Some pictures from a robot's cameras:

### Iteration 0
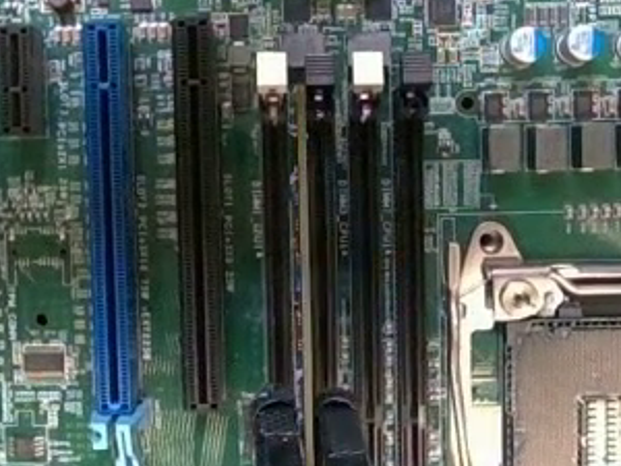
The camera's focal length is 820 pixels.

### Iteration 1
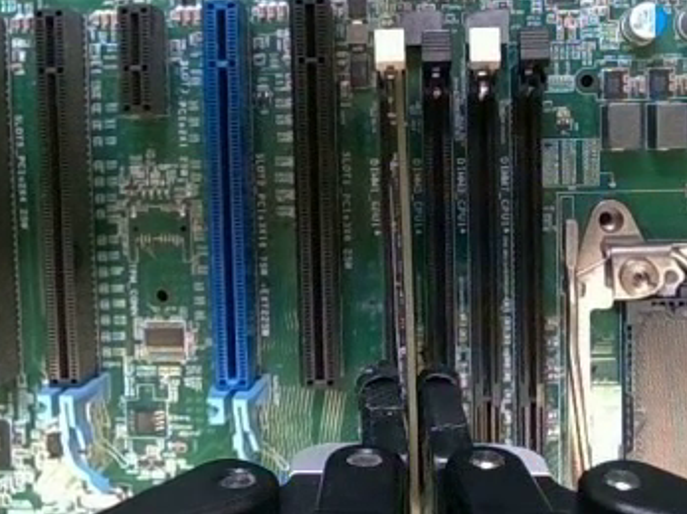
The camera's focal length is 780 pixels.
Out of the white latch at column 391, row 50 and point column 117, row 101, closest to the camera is the white latch at column 391, row 50.
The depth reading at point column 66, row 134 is 184 mm.
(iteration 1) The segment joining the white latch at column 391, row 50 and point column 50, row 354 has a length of 107 mm.
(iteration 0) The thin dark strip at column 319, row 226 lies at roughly 190 mm from the camera.
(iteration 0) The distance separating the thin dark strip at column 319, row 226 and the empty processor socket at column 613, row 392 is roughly 78 mm.
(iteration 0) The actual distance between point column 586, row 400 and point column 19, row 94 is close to 148 mm.
